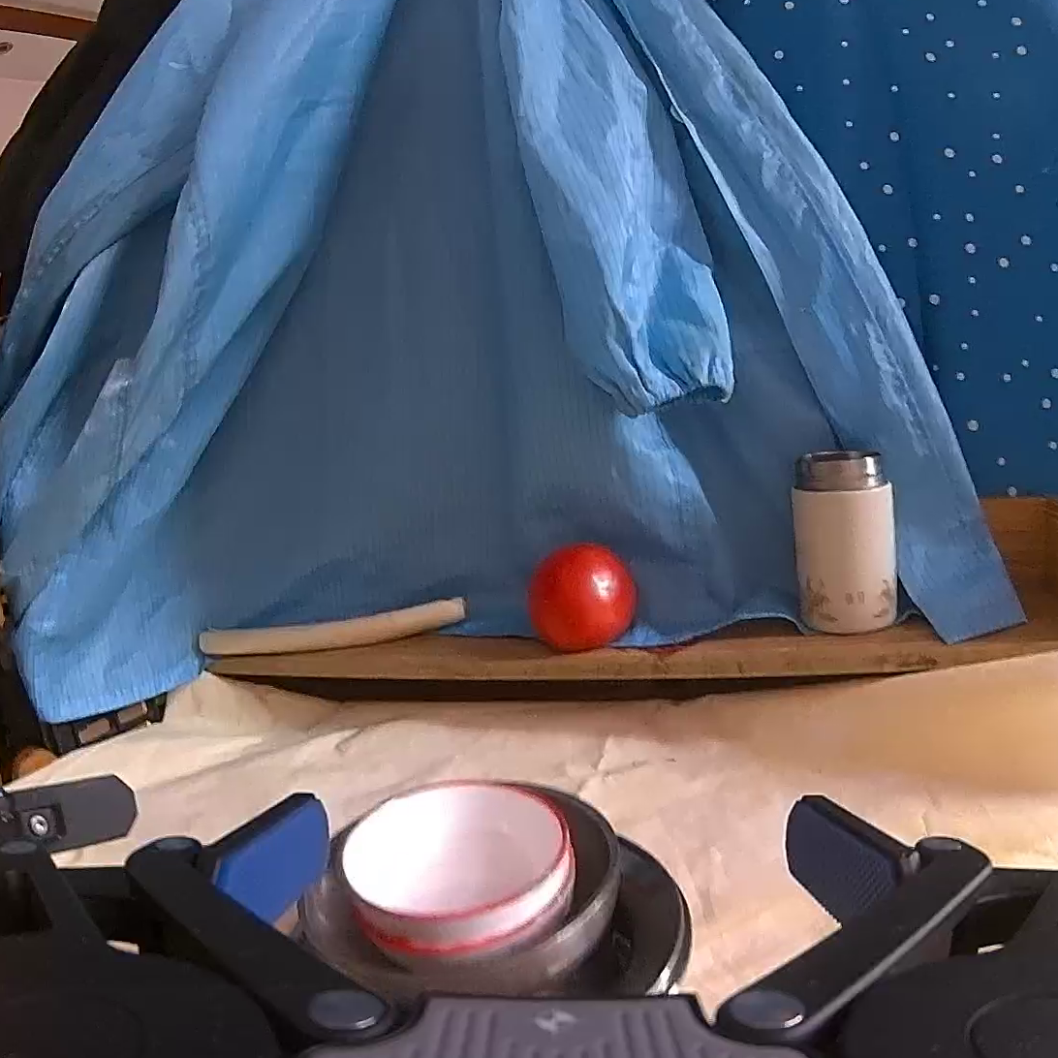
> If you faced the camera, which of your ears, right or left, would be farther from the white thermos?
right
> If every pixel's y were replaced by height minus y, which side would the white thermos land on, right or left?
right
